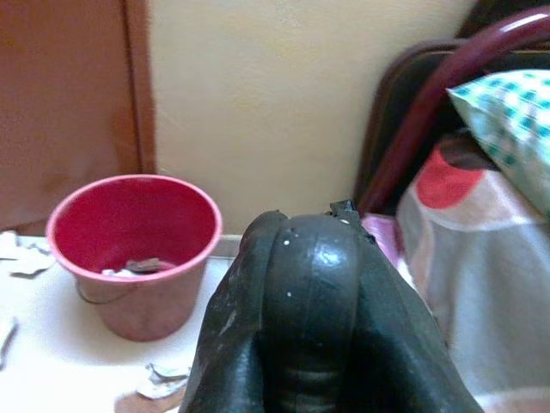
**Quick one: depth of the point at column 527, row 153? In centimeters, please.**
44.1 cm.

**How far is the point at column 524, row 289 from where the picture was taken? In centimeters, please.**
41.6 cm.

**Nearer to camera: the point at column 196, row 24, or the point at column 278, row 218?**
The point at column 278, row 218.

**How far is the point at column 81, row 193 to the point at column 527, row 153? In centimeters, please.**
76.0 cm.

